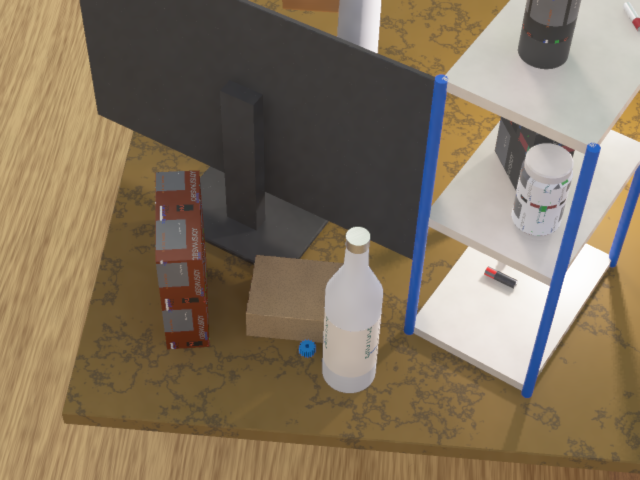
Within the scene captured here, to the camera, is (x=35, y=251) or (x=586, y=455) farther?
(x=35, y=251)

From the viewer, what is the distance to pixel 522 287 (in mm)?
1881

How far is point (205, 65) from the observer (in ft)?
5.836

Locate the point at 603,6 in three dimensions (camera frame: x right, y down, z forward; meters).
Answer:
(0.348, -0.286, 1.545)

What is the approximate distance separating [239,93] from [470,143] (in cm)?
49.6

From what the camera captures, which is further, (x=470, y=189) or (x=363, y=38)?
(x=363, y=38)

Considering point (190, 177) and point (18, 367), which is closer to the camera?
point (190, 177)

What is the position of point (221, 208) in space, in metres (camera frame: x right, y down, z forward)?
(-0.154, -0.049, 1.975)

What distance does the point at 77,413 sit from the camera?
5.727 feet

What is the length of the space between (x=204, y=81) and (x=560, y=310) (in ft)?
2.027

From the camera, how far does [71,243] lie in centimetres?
313.4

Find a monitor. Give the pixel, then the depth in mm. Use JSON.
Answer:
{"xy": [267, 119], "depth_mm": 1788}

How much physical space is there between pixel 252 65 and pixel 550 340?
1.906ft

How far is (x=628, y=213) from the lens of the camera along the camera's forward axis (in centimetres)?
183.2

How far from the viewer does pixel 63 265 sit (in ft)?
10.137

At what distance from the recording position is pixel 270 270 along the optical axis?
6.044 feet

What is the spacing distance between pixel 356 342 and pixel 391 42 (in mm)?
750

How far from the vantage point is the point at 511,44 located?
1498mm
